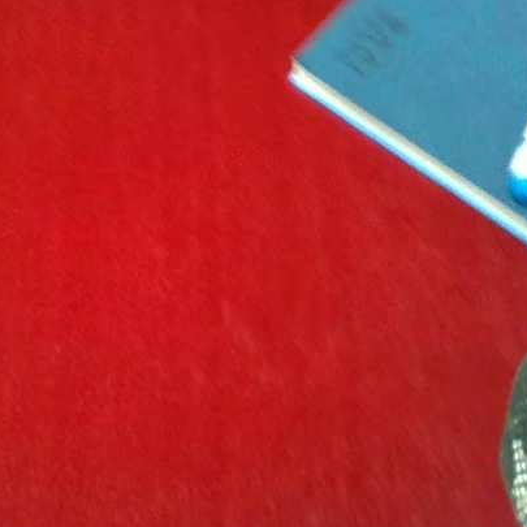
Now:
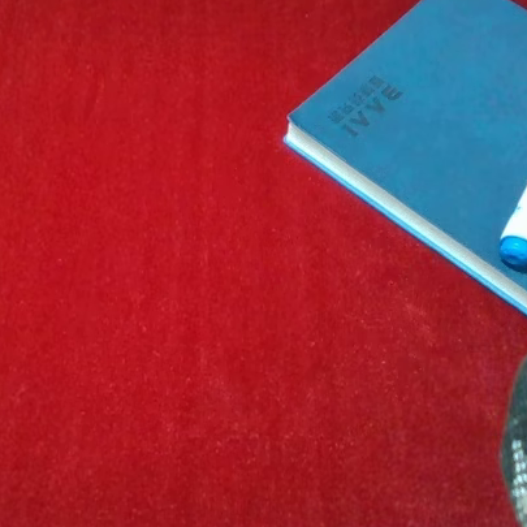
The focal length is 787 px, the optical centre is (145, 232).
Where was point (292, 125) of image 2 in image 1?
[298, 66]
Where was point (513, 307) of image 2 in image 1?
[522, 240]
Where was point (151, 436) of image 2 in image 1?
[182, 386]
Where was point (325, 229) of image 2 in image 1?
[338, 173]
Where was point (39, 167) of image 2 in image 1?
[52, 125]
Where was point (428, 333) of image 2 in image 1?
[441, 271]
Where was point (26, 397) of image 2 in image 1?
[62, 356]
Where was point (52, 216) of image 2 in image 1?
[70, 176]
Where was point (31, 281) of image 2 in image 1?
[56, 243]
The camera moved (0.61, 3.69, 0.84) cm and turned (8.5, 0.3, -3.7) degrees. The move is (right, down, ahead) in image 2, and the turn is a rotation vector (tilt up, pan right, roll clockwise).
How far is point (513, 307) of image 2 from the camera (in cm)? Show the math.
Match in image 1: (522, 240)
Lens distortion: small
Corrected for the turn = (522, 240) rotated by (-8.5, -0.3, 3.7) degrees = (517, 382)
Disparity in y = 382 - 307 = 75 px
Pixels from centre = 382 - 232 = 150 px
Depth = (focal length × move down - pixels from centre × move ahead) / disparity = (787 × 3.69 - 150 × 0.84) / 75 = (2904.03 - 126) / 75 = 2778.03 / 75 = 37.0 cm
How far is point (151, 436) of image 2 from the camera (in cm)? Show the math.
Match in image 1: (182, 386)
Lens distortion: small
Corrected for the turn = (182, 386) rotated by (-8.5, -0.3, 3.7) degrees = (165, 514)
Disparity in y = 514 - 436 = 78 px
Pixels from centre = 514 - 232 = 282 px
Depth = (focal length × move down - pixels from centre × move ahead) / disparity = (787 × 3.69 - 282 × 0.84) / 78 = (2904.03 - 236.88) / 78 = 2667.15 / 78 = 34.2 cm
